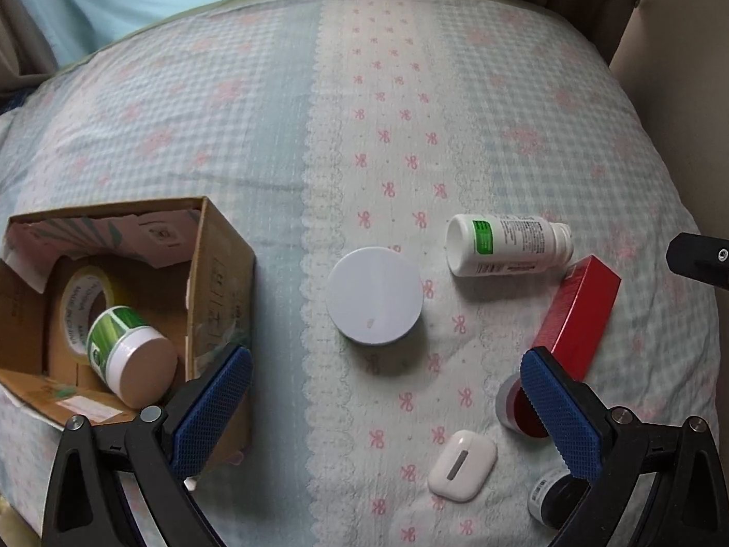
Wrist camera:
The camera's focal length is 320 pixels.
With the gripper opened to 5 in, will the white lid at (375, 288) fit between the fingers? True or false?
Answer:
true
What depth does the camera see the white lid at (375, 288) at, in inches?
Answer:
It's roughly 9 in from the lens.
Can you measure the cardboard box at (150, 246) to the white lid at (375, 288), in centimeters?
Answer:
approx 19 cm
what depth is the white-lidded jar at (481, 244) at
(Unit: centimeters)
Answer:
The white-lidded jar at (481, 244) sits about 22 cm away.
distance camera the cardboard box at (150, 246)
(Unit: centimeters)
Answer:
21 cm.
